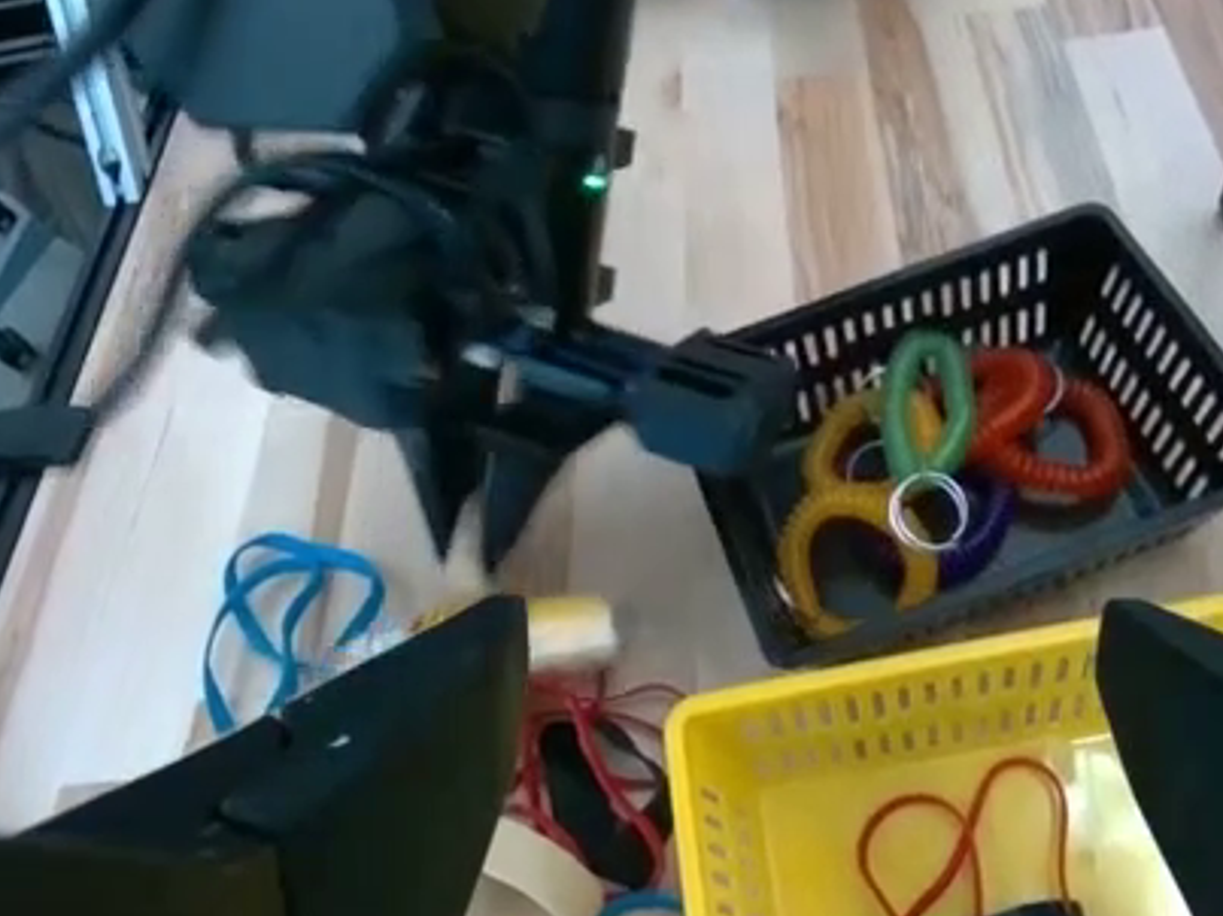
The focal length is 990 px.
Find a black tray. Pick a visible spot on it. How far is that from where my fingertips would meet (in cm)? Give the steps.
Where the fingertips would meet: at (818, 635), depth ≈ 10.9 cm
Black tray: at (1057, 286), depth ≈ 33.6 cm
Ahead = object depth - fingertip depth = 33.6 - 10.9 = 22.7 cm
Right of the fingertips ≈ 10.4 cm
Down from the fingertips ≈ -8.0 cm
Distance = √(ahead² + right² + down²) = √(22.7² + 10.4² + (-8.0)²) = 26.2 cm
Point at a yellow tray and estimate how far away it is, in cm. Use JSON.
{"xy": [805, 747], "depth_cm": 27.7}
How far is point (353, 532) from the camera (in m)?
0.369
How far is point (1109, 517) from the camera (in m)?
0.320
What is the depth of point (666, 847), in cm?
28.7
